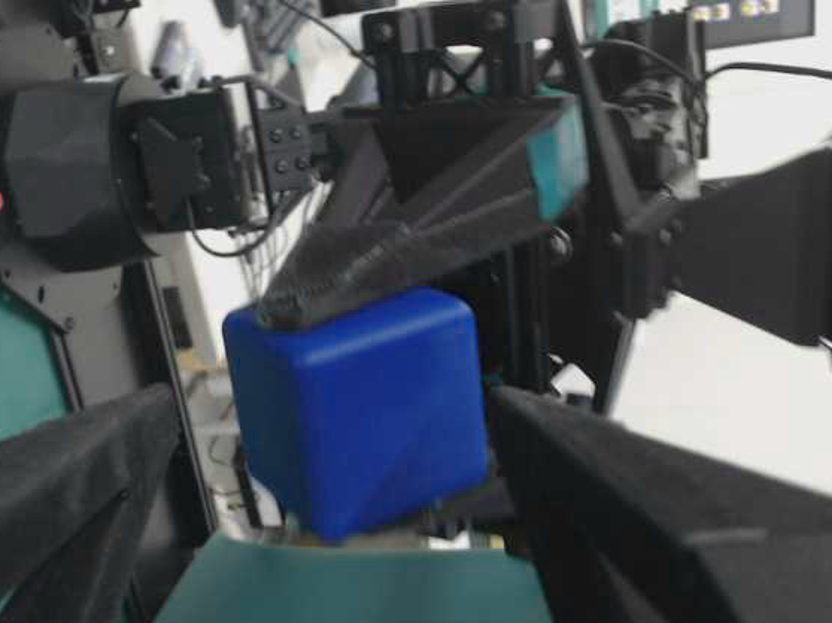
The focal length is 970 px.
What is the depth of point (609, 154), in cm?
25.0
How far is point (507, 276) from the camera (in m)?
0.244
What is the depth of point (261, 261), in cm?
110.2
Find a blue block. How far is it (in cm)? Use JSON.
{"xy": [361, 406], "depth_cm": 17.5}
